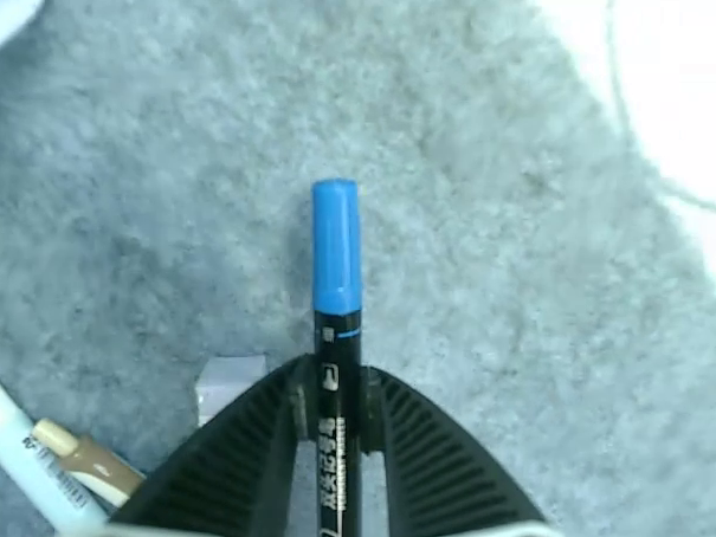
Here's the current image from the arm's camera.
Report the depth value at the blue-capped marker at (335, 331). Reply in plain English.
I'd say 11.7 cm.

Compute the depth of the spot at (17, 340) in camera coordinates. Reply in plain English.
Approximately 14.6 cm.

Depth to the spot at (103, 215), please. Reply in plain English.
13.4 cm.

